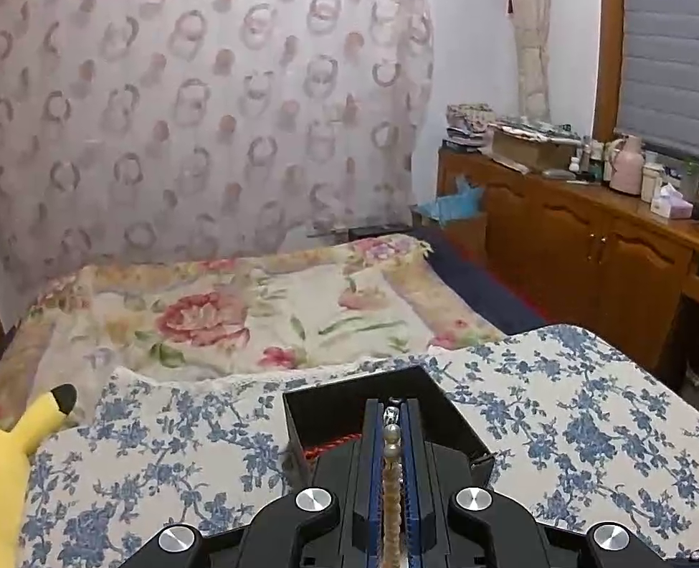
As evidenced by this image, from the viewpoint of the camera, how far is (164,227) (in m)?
1.993

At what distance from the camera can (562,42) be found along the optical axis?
1.825 m

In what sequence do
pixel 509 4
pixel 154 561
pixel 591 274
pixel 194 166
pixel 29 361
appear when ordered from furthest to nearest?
1. pixel 509 4
2. pixel 194 166
3. pixel 591 274
4. pixel 29 361
5. pixel 154 561

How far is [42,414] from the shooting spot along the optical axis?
0.543 m

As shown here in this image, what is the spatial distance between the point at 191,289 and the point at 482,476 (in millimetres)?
1162

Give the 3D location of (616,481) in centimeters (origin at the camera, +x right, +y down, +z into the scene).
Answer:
(23.5, 17.7, 31.3)

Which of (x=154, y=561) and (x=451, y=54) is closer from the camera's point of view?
(x=154, y=561)

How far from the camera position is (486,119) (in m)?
2.095

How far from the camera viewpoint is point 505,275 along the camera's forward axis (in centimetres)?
198.6

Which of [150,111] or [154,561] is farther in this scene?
[150,111]

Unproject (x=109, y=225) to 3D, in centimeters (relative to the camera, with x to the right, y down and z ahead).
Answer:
(-115.4, -28.6, 187.9)

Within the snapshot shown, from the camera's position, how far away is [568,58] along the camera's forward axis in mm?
1822

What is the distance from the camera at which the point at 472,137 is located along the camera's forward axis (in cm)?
214.7

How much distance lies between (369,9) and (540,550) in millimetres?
2311

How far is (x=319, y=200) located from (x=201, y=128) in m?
0.706

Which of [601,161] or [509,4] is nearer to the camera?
[601,161]

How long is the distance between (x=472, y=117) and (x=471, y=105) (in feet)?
0.671

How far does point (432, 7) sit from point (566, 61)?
0.756 metres

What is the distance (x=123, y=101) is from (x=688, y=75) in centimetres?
245.3

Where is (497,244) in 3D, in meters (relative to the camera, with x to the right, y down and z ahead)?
(0.699, -0.193, 2.002)

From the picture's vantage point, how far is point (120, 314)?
1124 millimetres

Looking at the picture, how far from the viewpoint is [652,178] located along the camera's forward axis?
1386 millimetres

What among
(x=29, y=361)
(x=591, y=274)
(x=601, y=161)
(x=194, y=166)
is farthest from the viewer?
(x=194, y=166)
